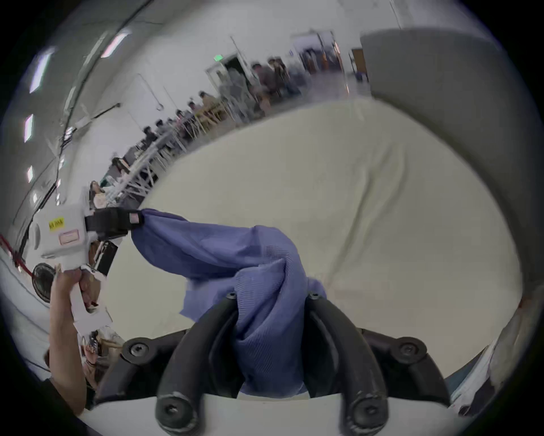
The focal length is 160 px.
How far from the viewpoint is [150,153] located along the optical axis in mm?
1188

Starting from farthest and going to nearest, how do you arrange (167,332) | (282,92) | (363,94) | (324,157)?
(282,92) > (363,94) > (324,157) > (167,332)

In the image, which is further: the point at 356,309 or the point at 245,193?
the point at 245,193

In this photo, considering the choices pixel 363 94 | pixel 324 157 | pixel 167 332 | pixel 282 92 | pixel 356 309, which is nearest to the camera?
pixel 356 309

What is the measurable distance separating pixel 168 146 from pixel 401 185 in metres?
5.413

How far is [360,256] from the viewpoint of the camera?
0.307m

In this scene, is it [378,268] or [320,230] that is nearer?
[378,268]

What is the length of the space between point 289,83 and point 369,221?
4.751m

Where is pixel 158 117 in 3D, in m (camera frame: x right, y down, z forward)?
(-5.347, -4.743, 5.367)

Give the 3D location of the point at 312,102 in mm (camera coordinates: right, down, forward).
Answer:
(868, -2480, 2814)

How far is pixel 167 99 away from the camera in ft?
15.850

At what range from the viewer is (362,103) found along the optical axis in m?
0.792

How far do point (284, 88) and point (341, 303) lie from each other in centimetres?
464.8

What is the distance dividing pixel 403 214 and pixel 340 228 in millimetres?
175

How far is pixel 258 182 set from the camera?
591mm

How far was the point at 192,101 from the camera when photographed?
4921mm

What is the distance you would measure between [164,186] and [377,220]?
1331 mm

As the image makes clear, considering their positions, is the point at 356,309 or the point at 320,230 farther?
the point at 320,230

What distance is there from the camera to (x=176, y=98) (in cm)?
490.4

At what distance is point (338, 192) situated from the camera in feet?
1.410

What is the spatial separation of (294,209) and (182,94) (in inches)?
308.25

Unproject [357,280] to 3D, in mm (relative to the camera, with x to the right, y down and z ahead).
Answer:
(172, 126, 281)

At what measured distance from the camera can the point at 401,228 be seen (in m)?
0.299
